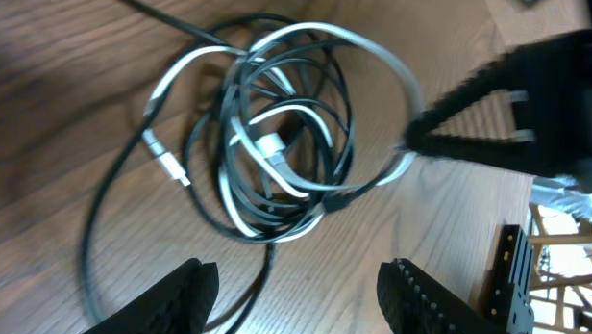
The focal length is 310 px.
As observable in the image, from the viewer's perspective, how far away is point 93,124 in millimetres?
173

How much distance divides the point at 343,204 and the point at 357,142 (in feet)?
0.23

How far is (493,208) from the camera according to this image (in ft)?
1.54

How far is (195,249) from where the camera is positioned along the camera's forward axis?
0.640 feet

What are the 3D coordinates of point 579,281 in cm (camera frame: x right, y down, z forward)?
(166.9, 67.5, 180.6)

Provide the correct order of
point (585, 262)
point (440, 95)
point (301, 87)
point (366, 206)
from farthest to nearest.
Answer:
point (585, 262) > point (440, 95) > point (366, 206) > point (301, 87)

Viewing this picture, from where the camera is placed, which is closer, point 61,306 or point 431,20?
point 61,306

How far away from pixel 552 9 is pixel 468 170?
397 mm

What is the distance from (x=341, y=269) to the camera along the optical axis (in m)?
0.27

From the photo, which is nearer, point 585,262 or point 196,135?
point 196,135

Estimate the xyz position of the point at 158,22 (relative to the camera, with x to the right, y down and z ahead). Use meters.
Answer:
(-0.091, -0.095, 0.205)

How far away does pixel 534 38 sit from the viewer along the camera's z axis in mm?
605

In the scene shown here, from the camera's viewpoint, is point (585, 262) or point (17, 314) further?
point (585, 262)

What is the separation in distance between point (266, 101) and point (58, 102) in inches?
5.19

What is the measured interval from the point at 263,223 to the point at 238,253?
26mm

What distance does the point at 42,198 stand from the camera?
0.508ft

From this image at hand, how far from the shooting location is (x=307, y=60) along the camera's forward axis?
260 mm

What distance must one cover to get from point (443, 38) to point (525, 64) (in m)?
0.37

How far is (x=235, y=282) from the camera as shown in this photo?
0.679 feet

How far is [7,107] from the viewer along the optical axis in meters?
0.15

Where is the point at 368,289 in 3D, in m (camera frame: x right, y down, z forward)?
(0.066, 0.110, 0.280)

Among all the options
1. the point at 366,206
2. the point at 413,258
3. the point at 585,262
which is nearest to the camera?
the point at 366,206

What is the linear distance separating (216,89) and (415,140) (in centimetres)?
13.9
